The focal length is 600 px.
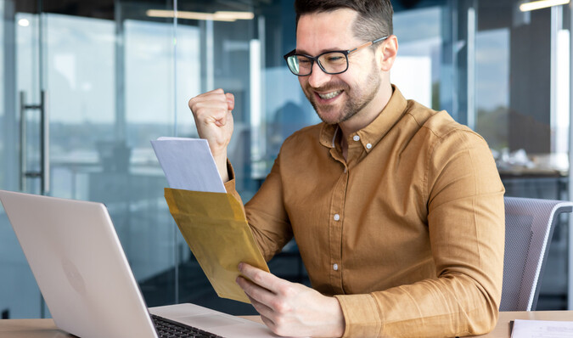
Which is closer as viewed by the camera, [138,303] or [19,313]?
[138,303]

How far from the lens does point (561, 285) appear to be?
10.6 feet

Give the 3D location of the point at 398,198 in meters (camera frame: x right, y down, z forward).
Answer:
(0.25, 0.06, 1.32)

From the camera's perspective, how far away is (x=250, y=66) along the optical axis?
330 centimetres

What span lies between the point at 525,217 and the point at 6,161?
2.53 meters

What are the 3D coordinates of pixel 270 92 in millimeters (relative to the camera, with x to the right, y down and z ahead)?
(-89, -425, 3322)

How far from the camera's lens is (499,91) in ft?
10.5

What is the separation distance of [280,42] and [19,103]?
1.39 metres

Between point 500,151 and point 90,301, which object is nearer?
point 90,301

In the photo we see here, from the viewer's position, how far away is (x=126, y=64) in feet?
10.4

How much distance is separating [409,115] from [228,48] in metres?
2.02

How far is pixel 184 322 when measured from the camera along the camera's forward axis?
3.66ft

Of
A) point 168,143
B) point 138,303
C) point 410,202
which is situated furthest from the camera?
point 410,202

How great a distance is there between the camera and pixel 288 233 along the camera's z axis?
1.66 metres

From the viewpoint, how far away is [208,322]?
3.65 ft

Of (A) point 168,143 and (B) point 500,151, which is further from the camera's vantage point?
(B) point 500,151

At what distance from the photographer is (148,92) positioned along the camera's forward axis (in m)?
3.19

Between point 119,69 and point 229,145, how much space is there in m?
0.70

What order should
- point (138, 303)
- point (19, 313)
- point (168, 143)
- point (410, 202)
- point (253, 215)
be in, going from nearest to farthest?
point (138, 303)
point (168, 143)
point (410, 202)
point (253, 215)
point (19, 313)

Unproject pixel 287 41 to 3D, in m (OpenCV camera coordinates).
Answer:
(0.00, -0.70, 3.30)

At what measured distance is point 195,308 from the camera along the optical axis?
1.23 meters

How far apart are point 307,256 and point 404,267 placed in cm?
26

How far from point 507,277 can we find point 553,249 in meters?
1.93
